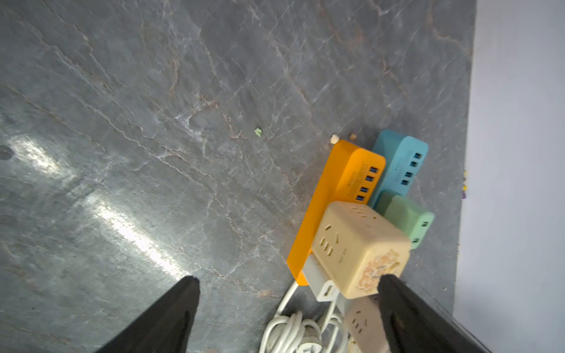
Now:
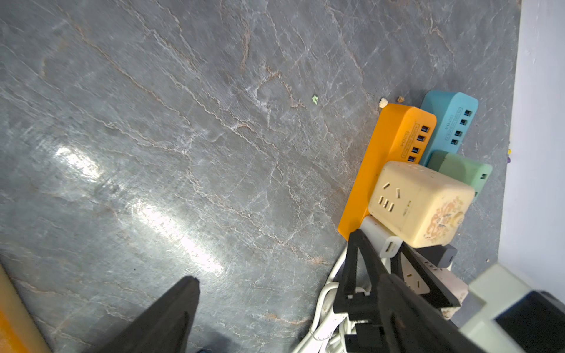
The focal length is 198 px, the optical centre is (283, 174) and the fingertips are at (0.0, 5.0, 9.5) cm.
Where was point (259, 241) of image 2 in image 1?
[195, 275]
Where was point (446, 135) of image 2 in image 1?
[396, 176]
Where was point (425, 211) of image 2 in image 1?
[357, 264]
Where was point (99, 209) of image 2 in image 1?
out of view
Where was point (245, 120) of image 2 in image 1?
[176, 149]
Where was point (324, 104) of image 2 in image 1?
[269, 137]
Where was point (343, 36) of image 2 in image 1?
[289, 71]
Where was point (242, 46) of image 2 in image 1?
[170, 72]
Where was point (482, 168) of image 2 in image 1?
[423, 216]
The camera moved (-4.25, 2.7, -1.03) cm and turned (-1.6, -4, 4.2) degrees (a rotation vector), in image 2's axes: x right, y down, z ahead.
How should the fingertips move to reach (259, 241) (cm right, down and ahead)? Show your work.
Match in image 1: (195, 275)
Lens distortion: small
Corrected for the turn = (195, 275) rotated by (1.6, 4, -4.2) degrees = (219, 271)
Parallax in x = 219 − 259 = -40 px
Pixels from centre = 219 − 283 = -64 px
Depth = (focal length × move right − pixels from centre × move ahead) ÷ parallax = (198 × (-4.25) − (-64) × (-1.03)) ÷ (-40) = (-841.5 − 65.92) ÷ (-40) = -907.42 ÷ (-40) = 22.7 cm
Right of the camera ≈ -2.8 cm
Down from the camera ≈ 7.3 cm
From the fingertips = (right, down, depth) − fingertips = (-2.8, 7.3, 22.7) − (0.0, 5.0, 9.5) = (-2.8, 2.3, 13.2) cm
Would closing now pinch that exact spot? no
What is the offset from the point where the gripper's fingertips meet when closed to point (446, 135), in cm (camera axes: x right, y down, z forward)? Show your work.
Match in image 1: (396, 176)
Lens distortion: small
Corrected for the turn = (396, 176) rotated by (1.6, 4, -4.2) degrees = (415, 161)
Parallax in x = 415 − 446 = -31 px
Pixels from centre = 415 − 283 = 132 px
Depth = (focal length × move right − pixels from centre × move ahead) ÷ parallax = (198 × (-4.25) − 132 × (-1.03)) ÷ (-31) = (-841.5 − (-135.96)) ÷ (-31) = -705.54 ÷ (-31) = 22.8 cm
Right of the camera ≈ 18.7 cm
Down from the camera ≈ -4.2 cm
From the fingertips = (right, down, depth) − fingertips = (18.7, -4.2, 22.8) − (0.0, 5.0, 9.5) = (18.7, -9.2, 13.3) cm
Would closing now pinch that exact spot? no
